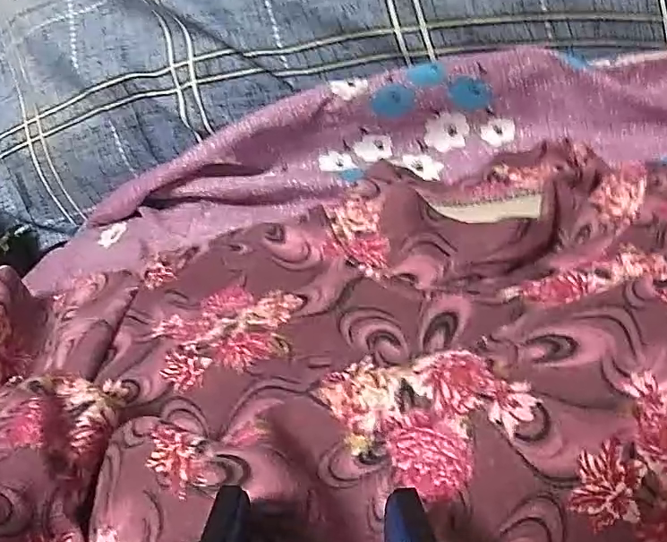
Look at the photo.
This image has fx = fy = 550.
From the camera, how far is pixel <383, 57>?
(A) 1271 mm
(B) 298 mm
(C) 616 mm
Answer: (B)
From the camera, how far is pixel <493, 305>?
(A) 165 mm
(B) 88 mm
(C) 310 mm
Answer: (A)
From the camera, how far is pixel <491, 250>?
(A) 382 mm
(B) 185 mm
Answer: (B)
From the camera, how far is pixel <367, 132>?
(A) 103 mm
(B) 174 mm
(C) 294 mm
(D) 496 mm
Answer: (C)
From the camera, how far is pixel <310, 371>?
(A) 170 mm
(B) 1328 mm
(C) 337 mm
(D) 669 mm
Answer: (A)
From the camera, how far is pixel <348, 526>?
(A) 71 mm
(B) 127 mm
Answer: (B)
